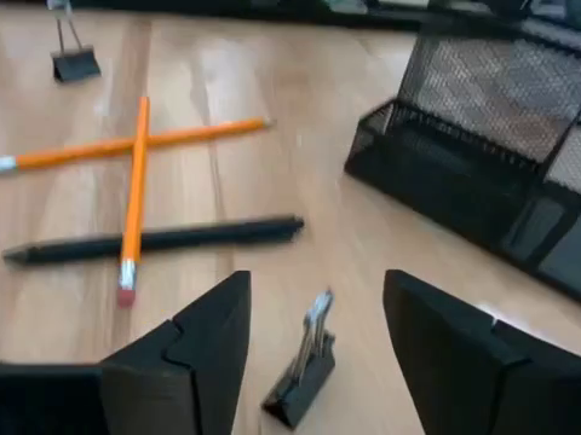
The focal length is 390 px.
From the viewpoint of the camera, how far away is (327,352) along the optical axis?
154 millimetres

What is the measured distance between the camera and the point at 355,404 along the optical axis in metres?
0.153

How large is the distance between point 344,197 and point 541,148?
0.128 m

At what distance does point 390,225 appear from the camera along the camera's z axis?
23.4 centimetres

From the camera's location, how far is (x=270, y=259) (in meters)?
0.200

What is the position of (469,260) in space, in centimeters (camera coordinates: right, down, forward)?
(10.1, 2.4, 22.3)

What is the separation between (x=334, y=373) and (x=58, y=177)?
18.3 cm

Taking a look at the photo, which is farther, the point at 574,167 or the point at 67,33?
the point at 67,33

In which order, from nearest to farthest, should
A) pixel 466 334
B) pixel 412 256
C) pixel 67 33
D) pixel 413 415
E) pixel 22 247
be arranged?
pixel 466 334 < pixel 413 415 < pixel 22 247 < pixel 412 256 < pixel 67 33

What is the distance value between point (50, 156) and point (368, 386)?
0.211 metres

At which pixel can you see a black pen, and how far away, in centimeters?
(157, 237), 19.0 centimeters

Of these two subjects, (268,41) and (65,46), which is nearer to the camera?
(65,46)

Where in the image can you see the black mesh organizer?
(495, 145)

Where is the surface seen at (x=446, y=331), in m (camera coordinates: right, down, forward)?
(0.029, 0.022, 0.074)

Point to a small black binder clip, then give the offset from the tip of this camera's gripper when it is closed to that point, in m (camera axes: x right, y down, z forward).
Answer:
(304, 361), offset (-0.002, 0.031, 0.027)

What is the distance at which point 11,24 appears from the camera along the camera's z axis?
1.173ft

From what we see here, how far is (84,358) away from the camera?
0.148m

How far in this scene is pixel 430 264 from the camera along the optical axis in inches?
8.49

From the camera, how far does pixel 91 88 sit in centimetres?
29.5

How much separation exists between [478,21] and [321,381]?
212mm
